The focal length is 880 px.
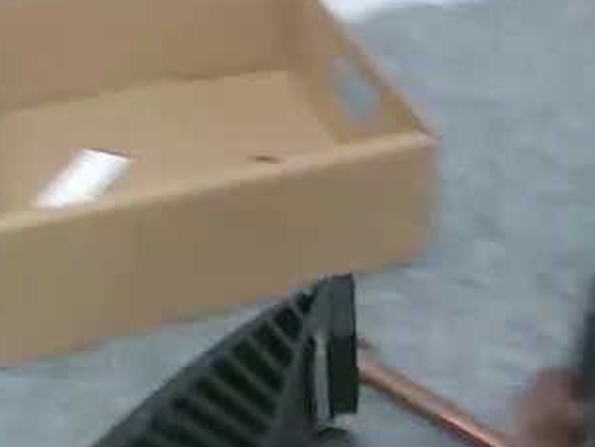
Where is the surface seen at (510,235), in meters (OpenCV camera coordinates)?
(0.101, 0.006, 0.415)

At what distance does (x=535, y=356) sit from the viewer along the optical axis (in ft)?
1.171

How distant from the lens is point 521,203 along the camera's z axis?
43.3 centimetres

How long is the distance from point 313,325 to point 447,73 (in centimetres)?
43.7

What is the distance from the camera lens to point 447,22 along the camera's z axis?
590 millimetres

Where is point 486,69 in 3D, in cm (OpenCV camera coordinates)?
(11.8, -9.6, 53.7)

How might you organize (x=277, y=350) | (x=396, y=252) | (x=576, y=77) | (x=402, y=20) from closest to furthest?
(x=277, y=350) → (x=396, y=252) → (x=576, y=77) → (x=402, y=20)

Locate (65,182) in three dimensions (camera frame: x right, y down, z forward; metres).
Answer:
(-0.111, -0.020, 0.442)

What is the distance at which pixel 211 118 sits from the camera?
1.596ft

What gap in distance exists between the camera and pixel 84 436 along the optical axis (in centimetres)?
33.3

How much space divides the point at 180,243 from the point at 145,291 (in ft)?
0.083

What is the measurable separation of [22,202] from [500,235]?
0.224 m

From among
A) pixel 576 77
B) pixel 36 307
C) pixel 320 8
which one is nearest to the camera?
pixel 36 307

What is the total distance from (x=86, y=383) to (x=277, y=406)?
0.843 feet

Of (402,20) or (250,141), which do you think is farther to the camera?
(402,20)

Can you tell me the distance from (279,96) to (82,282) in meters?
0.202

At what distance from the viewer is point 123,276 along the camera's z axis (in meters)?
0.345

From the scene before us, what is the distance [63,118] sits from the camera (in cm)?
48.5

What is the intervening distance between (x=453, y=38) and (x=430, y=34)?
0.016 metres

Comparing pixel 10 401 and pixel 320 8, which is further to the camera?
pixel 320 8

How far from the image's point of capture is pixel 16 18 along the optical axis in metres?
0.461

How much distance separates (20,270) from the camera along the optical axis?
0.327m

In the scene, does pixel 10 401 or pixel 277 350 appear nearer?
pixel 277 350
